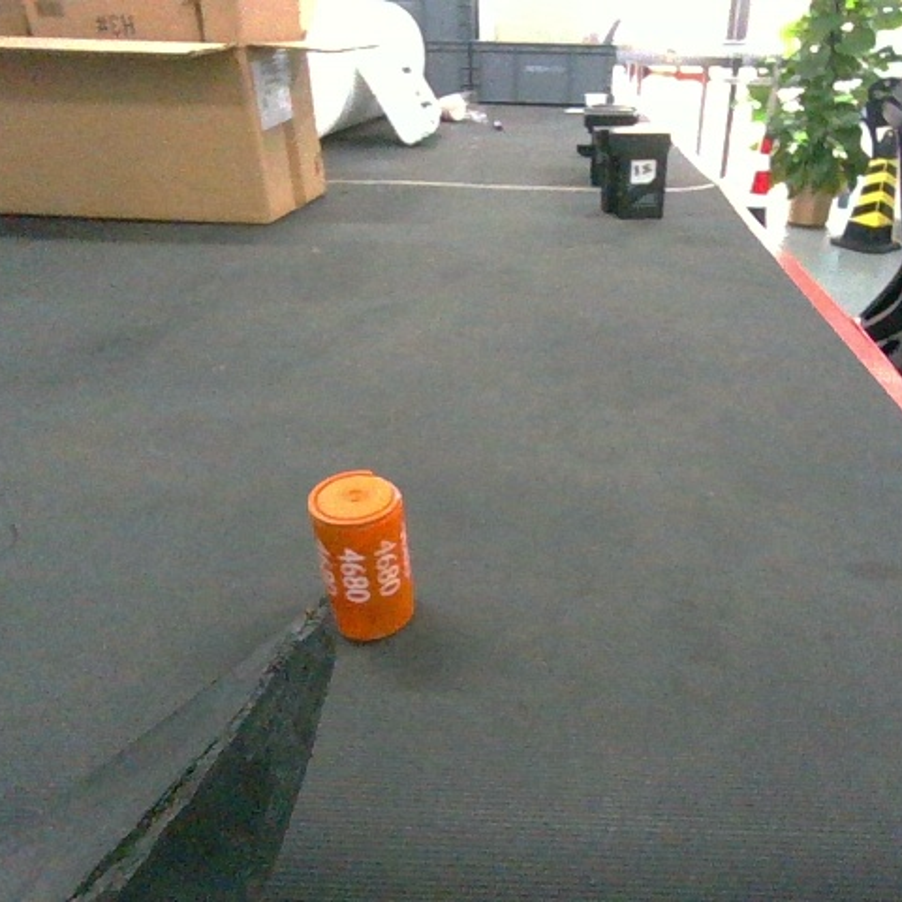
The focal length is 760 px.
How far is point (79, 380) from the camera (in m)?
0.680
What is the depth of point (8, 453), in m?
0.564
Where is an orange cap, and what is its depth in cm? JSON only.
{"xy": [359, 553], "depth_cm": 36.8}
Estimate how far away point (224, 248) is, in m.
1.041
